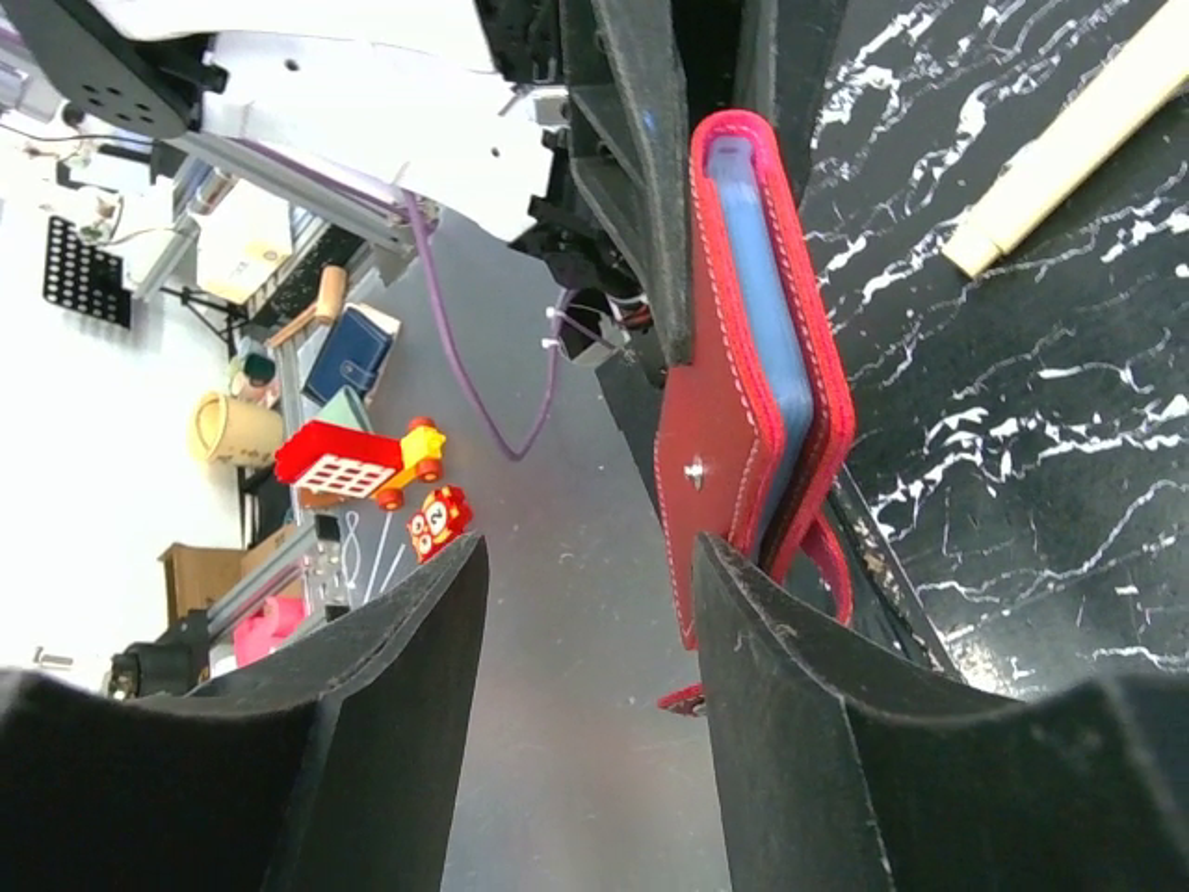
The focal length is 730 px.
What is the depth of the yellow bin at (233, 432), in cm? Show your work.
True size ≈ 20.6 cm
Edges: (231, 462), (243, 402)
Size in the image = √((243 - 231)² + (462 - 402)²) = 61 px
Distance from the camera = focal length · true size / size in the image = 730 · 20.6 / 61 = 246.5 cm
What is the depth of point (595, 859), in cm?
51.1
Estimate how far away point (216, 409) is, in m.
2.439
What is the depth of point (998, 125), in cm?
43.9
